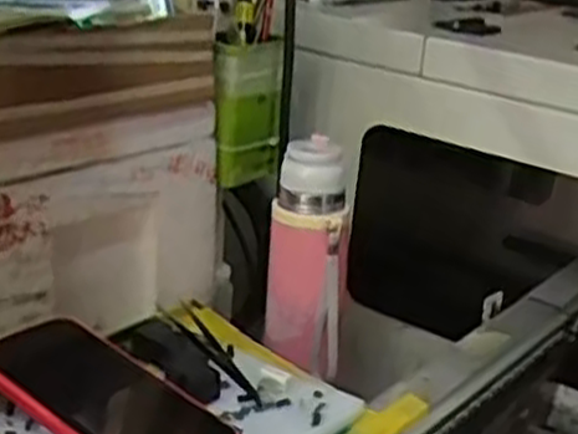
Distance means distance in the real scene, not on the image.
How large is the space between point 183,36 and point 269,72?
0.362 feet

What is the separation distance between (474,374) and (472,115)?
0.23 metres

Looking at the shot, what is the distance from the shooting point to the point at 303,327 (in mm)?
749

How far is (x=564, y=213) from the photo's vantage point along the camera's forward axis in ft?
4.17

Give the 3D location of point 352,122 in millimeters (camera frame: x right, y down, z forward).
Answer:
(60, -89, 867)

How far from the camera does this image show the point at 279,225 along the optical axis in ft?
2.38

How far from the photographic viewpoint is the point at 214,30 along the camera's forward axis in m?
0.74

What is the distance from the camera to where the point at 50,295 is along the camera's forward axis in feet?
2.21

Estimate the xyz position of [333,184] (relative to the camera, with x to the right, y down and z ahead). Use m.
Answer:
(0.035, -0.025, 0.721)

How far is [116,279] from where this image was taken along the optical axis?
721 mm

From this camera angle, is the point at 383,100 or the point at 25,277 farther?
the point at 383,100

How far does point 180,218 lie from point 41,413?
264mm

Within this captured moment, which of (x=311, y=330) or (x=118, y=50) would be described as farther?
(x=311, y=330)

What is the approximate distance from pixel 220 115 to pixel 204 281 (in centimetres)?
14.5

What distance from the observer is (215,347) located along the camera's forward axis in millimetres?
631

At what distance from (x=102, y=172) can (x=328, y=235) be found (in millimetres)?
179

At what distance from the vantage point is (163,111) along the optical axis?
701 mm

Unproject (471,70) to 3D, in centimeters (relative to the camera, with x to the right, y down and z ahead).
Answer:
(15.3, -12.3, 76.4)

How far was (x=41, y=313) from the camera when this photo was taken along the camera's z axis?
66.2 cm

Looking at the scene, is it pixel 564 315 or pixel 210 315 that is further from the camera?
pixel 564 315

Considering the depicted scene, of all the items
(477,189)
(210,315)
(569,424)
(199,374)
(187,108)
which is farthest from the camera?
(477,189)

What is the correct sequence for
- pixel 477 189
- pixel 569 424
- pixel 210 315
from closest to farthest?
pixel 210 315 → pixel 569 424 → pixel 477 189

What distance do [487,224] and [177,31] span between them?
0.64 meters
